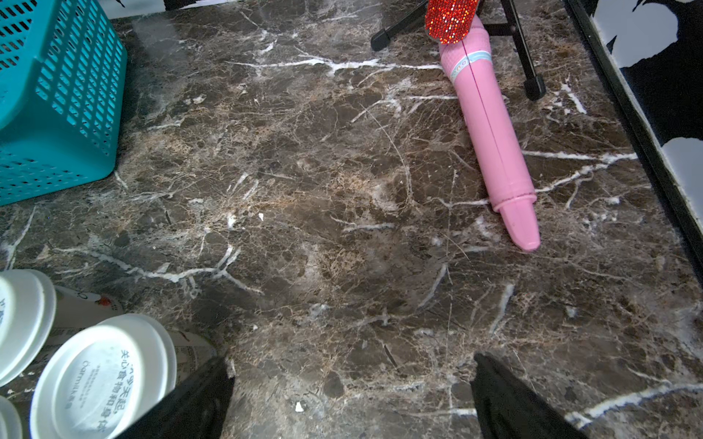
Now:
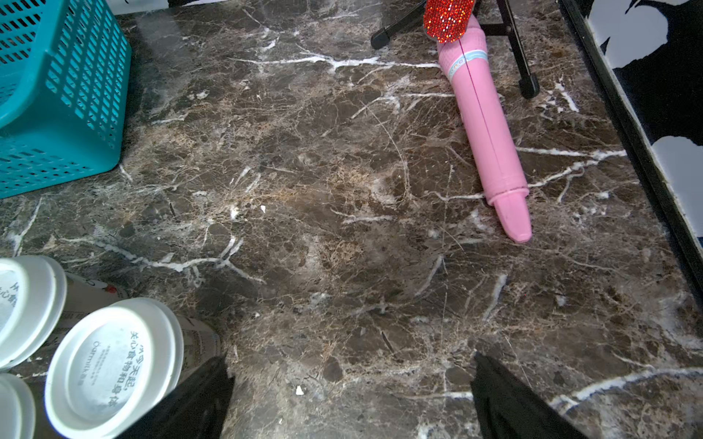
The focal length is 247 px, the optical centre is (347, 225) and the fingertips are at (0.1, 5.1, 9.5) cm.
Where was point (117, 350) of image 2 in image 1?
[108, 370]
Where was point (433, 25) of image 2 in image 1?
[435, 26]
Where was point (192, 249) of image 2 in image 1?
[188, 259]
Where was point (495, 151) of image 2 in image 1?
[501, 155]
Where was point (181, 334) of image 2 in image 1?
[174, 352]
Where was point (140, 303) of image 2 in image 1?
[132, 320]
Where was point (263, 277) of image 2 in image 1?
[261, 288]
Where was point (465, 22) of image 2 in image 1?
[468, 23]
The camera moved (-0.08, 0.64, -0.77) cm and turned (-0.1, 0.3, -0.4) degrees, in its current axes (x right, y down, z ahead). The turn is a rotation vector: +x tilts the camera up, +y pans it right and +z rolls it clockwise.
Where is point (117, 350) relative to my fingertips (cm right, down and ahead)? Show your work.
Match in image 1: (108, 370)
Lens distortion: small
Corrected for the turn = (108, 370) rotated by (0.1, -0.3, 0.4) degrees = (105, 368)
Disparity in y = 368 - 350 = 18 px
Pixels from centre = 368 - 225 = 143 px
Depth = (focal length * move down - pixels from centre * move ahead) / disparity = (247 * 0.64 - 143 * (-0.77)) / 18 = (158.08 - (-110.11)) / 18 = 268.19 / 18 = 14.9 cm
Right of the camera: about -13.9 cm
Down from the camera: about 7.1 cm
From the fingertips = (right, down, depth) - fingertips = (-13.9, 7.1, 14.9) - (0.1, 5.1, 9.5) = (-14.0, 2.0, 5.4) cm
Between the fingers? no
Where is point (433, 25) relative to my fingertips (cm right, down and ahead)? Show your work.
Match in image 1: (435, 26)
Lens distortion: small
Corrected for the turn = (435, 26) rotated by (0.1, -0.3, 0.4) degrees = (435, 26)
Disparity in x = 435 - 433 = 2 px, too small to triangulate
Depth by eye: about 21.5 cm
Right of the camera: about 7.5 cm
Down from the camera: about -16.3 cm
From the fingertips = (right, down, depth) - fingertips = (7.5, -16.3, 21.5) - (0.1, 5.1, 9.5) = (7.4, -21.4, 12.0) cm
Between the fingers? no
